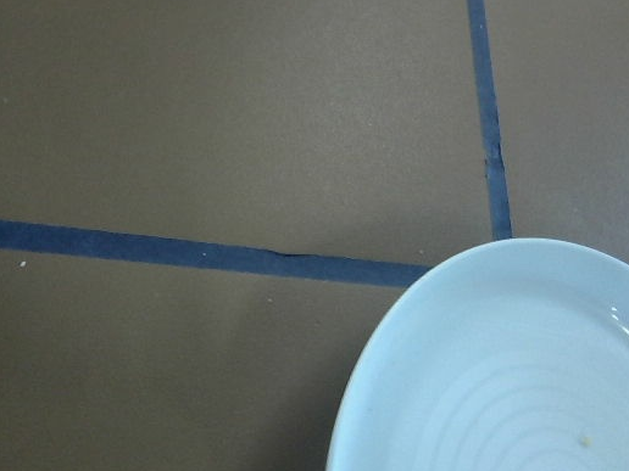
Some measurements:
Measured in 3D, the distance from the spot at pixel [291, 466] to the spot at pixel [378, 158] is 12 centimetres.
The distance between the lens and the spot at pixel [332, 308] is 21 centimetres.
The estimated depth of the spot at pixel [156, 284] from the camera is 19 centimetres.
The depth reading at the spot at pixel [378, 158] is 24 centimetres.
